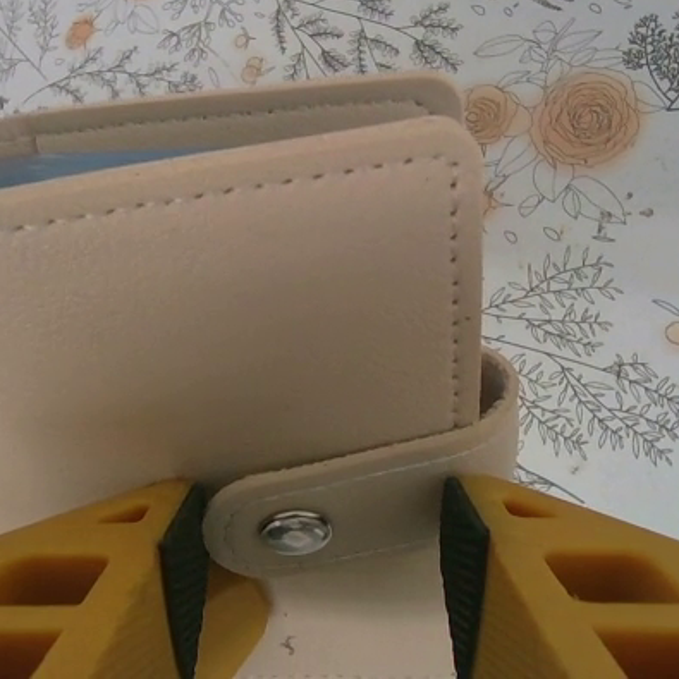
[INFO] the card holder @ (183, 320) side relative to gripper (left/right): Left.
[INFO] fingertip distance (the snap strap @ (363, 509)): 0.3 inches.
